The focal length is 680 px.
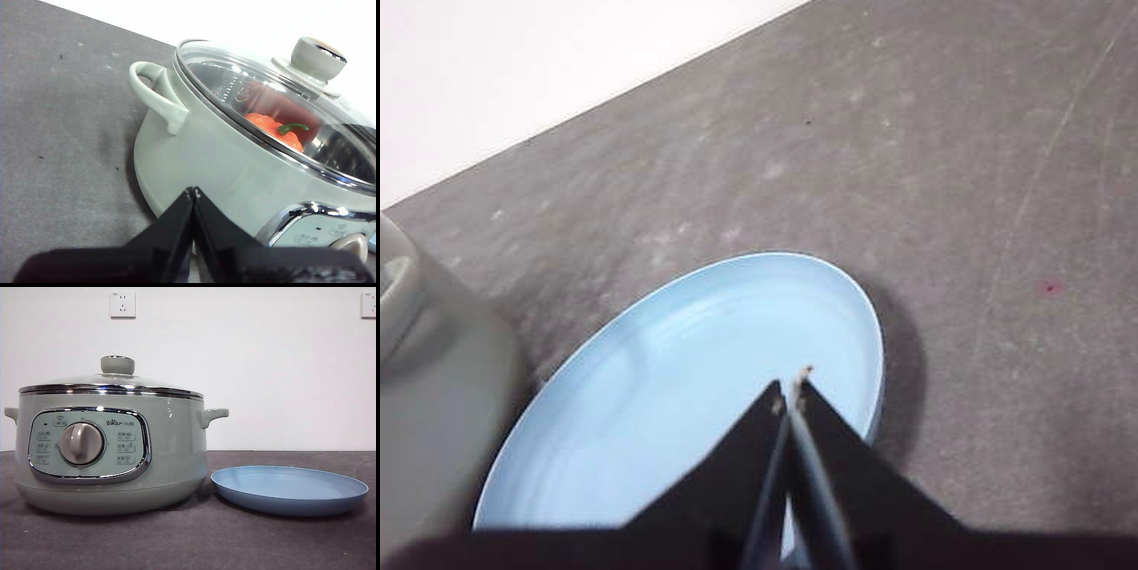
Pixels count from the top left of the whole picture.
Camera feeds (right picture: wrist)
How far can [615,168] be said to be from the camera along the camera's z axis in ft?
2.095

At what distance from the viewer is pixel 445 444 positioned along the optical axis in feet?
1.049

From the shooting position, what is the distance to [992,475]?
229mm

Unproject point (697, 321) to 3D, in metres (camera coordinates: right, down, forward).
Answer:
(-0.033, 0.020, 0.371)

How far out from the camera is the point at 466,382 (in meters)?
0.338

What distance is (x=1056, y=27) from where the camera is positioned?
0.416 m

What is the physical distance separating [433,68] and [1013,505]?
2.804 ft

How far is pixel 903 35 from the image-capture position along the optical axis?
52.9 cm

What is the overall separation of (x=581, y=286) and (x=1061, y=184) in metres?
0.327

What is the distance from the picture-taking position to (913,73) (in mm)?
471

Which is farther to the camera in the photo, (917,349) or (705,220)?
(705,220)

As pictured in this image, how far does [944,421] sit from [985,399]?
1.7 cm

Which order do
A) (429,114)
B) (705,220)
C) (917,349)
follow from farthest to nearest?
(429,114), (705,220), (917,349)

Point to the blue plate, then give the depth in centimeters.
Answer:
(671,404), 34.1 centimeters

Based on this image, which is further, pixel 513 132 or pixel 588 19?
pixel 513 132

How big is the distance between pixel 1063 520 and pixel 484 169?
2.726 feet

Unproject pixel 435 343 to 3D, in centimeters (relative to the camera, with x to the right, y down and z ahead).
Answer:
(-15.0, 2.7, 32.5)

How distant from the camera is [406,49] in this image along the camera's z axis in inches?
32.67
